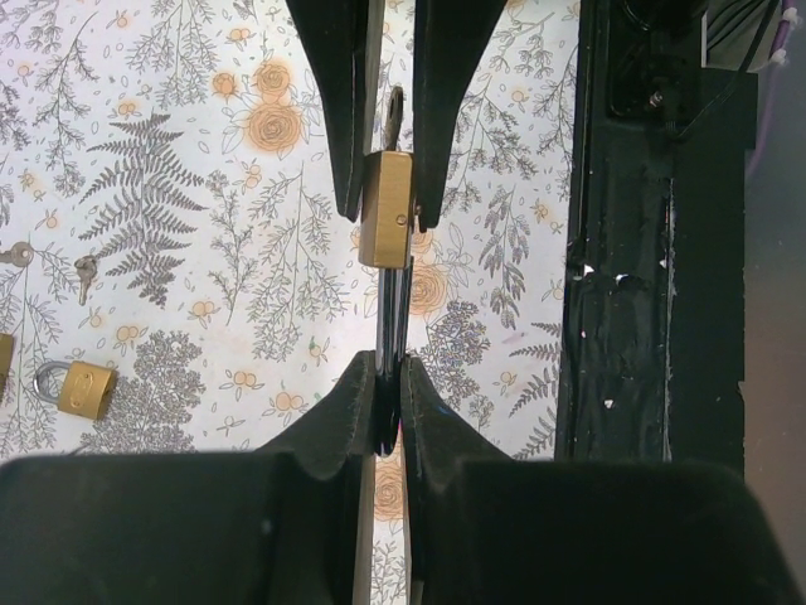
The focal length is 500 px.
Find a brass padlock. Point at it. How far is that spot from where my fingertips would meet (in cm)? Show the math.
Where the fingertips would meet: at (388, 367), depth: about 14.9 cm
Brass padlock: at (85, 393), depth: about 35.0 cm
Ahead = object depth - fingertip depth = 35.0 - 14.9 = 20.1 cm
Right of the fingertips: about -21.9 cm
Down from the fingertips: about 4.4 cm
Distance = sqrt(ahead^2 + right^2 + down^2) = sqrt(20.1^2 + (-21.9)^2 + 4.4^2) = 30.0 cm
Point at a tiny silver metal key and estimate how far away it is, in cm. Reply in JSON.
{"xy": [88, 264], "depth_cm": 37.4}
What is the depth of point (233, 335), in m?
0.365
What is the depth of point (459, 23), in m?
0.083
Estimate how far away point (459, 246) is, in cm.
37.1
